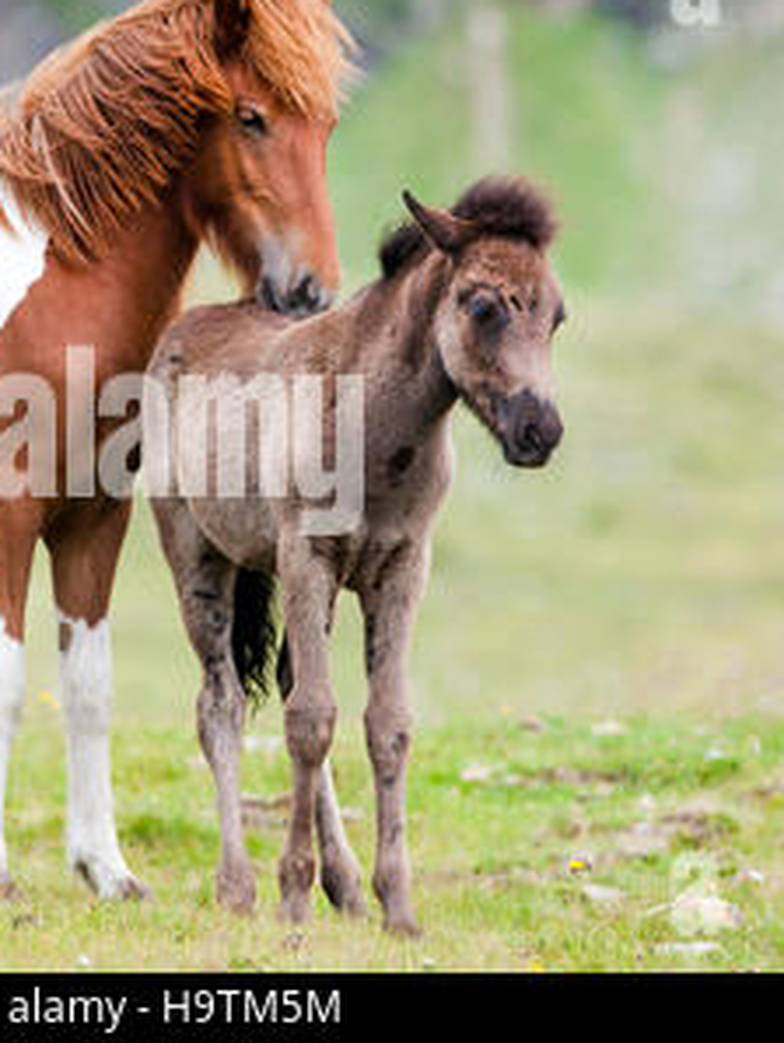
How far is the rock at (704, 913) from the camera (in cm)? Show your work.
Edges: (667, 914), (740, 914)
Real span ≈ 33.0 cm
Span in pixels = 740 − 667 = 73 px
Focal length ≈ 3690 px
Distance from the camera = focal length × real span / span in pixels = 3690 × 33.0 / 73 = 1668.1 cm
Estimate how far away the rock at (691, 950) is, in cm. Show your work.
Edges: (653, 949), (722, 951)
Real span ≈ 28.5 cm
Span in pixels = √((722 − 653)² + (951 − 949)²) = 69 px
Distance from the camera = focal length × real span / span in pixels = 3690 × 28.5 / 69 = 1524.1 cm
